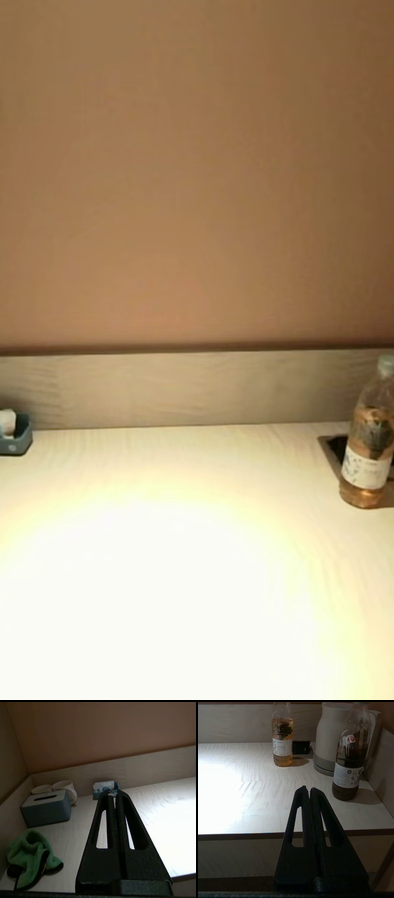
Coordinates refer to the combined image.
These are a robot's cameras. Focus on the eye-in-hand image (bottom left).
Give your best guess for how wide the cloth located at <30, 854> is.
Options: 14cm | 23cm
14cm
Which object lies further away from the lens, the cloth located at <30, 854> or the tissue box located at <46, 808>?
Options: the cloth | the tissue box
the tissue box
